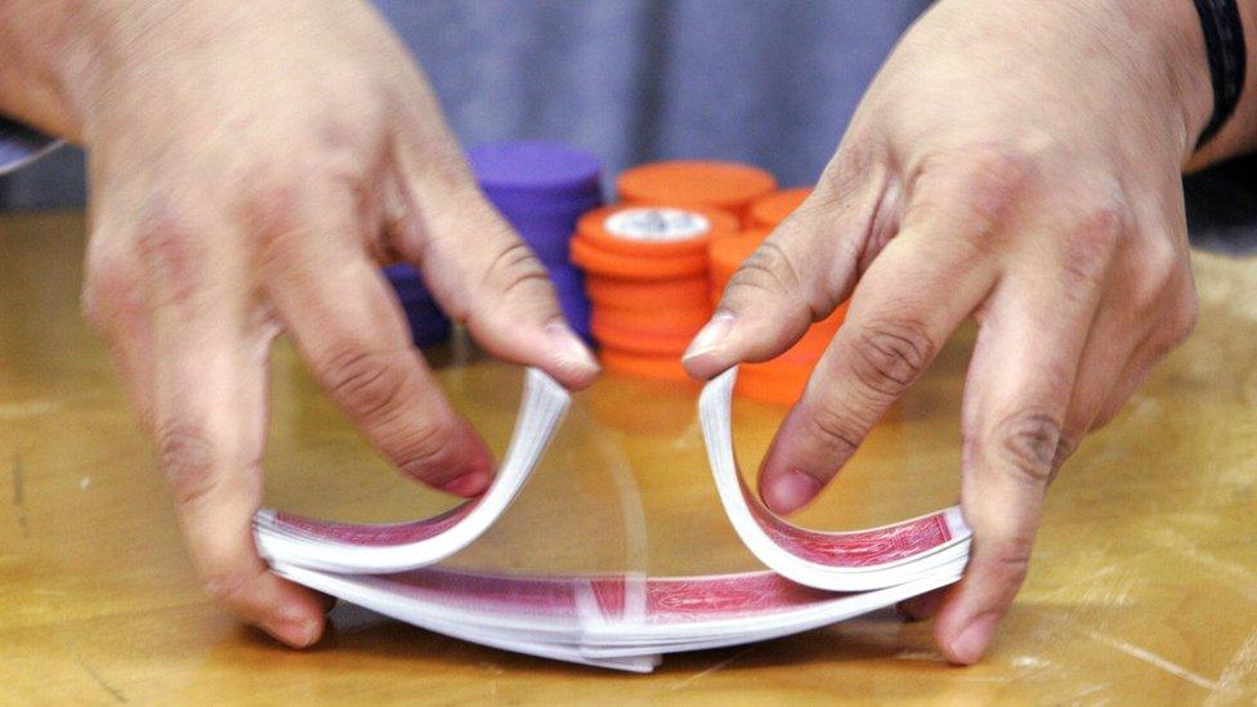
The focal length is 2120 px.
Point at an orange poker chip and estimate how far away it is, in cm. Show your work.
Pixel: (696, 184)
Opposite edges: (616, 183), (775, 186)
Size in pixels = sqrt((775 - 616)^2 + (186 - 183)^2) = 159 px
Actual size ≈ 4.0 cm
Depth = focal length * actual size / size in pixels = 2120 * 4.0 / 159 = 53.3 cm
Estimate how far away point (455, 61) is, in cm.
61.4
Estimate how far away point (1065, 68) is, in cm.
37.5
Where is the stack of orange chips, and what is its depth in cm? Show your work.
Pixel: (808, 347)
Opposite edges: (751, 205), (790, 403)
Size in pixels = sqrt((790 - 751)^2 + (403 - 205)^2) = 202 px
Actual size ≈ 4.4 cm
Depth = focal length * actual size / size in pixels = 2120 * 4.4 / 202 = 46.2 cm
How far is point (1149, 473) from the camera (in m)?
0.421
